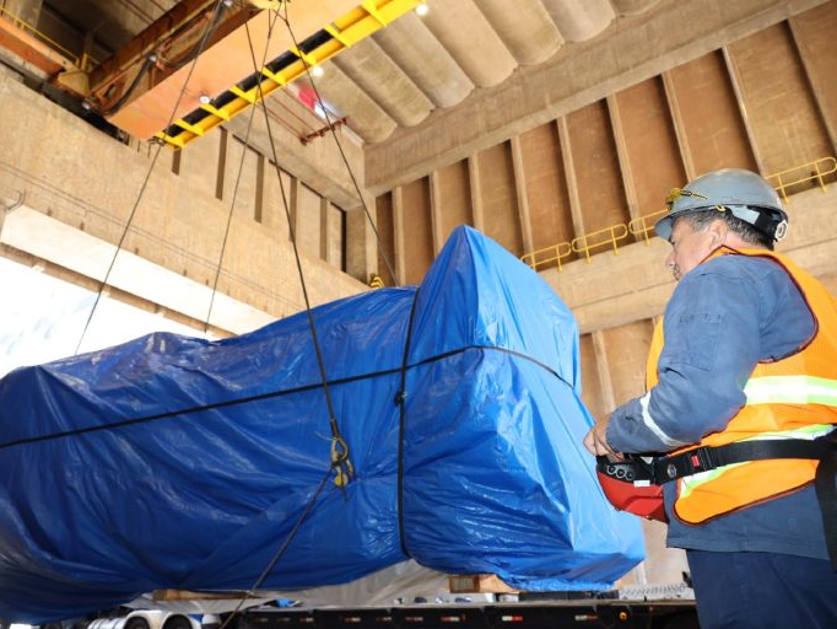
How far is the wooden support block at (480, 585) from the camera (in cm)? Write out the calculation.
Edge pixels: (449, 590), (520, 591)
Actual size ≈ 31.4 cm
Size in the image = sqrt((520 - 449)^2 + (591 - 590)^2) = 71 px
Focal length ≈ 680 px
Distance = focal length * actual size / size in the image = 680 * 31.4 / 71 = 300.7 cm
